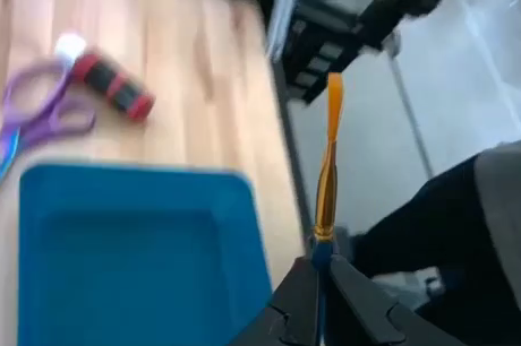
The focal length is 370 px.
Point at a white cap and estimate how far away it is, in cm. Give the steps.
Position in the image: (70, 46)
Edges: (58, 38), (80, 56)
Size in pixels = √((80 - 58)² + (56 - 38)²) = 28 px
True size ≈ 2.7 cm
Depth = focal length · true size / size in pixels = 370 · 2.7 / 28 = 35.7 cm
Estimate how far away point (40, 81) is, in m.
0.353
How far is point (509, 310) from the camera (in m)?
0.574
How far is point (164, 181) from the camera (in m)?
0.326
